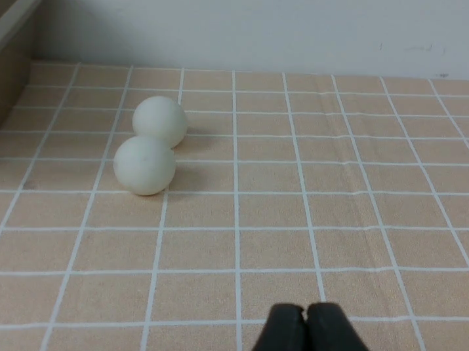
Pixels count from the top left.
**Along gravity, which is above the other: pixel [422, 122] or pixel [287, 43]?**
Pixel [287, 43]

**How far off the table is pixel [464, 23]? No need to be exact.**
6 cm

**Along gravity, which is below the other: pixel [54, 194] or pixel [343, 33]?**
Pixel [54, 194]

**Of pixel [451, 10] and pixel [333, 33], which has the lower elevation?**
Pixel [333, 33]

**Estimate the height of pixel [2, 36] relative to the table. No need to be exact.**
9 cm

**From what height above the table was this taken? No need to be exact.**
25 cm

